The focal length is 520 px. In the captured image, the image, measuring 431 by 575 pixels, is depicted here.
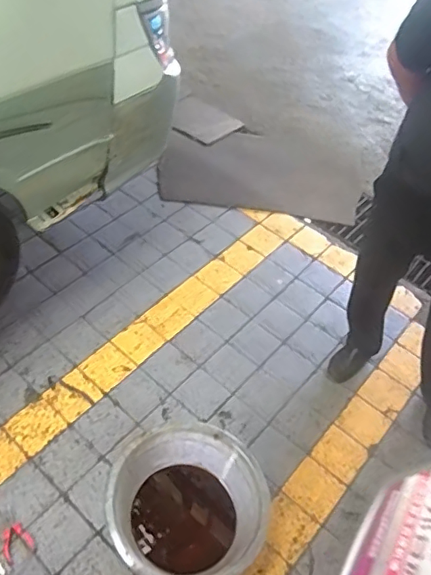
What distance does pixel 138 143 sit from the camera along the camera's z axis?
6.392 feet

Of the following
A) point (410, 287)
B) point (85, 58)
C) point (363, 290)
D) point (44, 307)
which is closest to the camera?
point (85, 58)

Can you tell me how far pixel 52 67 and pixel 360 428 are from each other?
4.927 ft

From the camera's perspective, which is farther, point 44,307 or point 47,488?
point 44,307

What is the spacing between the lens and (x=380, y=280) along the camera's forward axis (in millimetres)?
1648

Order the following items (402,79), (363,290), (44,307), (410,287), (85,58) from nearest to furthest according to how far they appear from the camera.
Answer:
(402,79) → (85,58) → (363,290) → (44,307) → (410,287)

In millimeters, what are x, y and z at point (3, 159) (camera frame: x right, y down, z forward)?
(-614, -371, 1480)

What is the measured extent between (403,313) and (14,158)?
1.615 metres

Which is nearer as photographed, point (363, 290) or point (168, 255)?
point (363, 290)

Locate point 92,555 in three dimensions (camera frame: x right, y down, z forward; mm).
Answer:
(-341, 743, 1433)

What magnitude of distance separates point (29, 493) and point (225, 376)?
0.741 metres

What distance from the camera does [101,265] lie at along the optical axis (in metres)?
2.166

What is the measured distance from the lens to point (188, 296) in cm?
211.8

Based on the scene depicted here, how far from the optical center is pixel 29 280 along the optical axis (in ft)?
6.671

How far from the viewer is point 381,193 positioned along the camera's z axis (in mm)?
1522

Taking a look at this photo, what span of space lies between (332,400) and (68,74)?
1381mm

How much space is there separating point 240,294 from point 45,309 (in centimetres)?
77.8

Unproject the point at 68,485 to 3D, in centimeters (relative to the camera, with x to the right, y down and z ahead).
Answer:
(-44.7, 60.3, 156.7)

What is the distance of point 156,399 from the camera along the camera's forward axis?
178.3 cm

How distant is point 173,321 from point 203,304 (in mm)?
146

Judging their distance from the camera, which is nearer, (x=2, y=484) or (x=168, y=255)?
(x=2, y=484)

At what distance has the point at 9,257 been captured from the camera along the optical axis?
71.37 inches

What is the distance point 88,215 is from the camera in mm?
2316
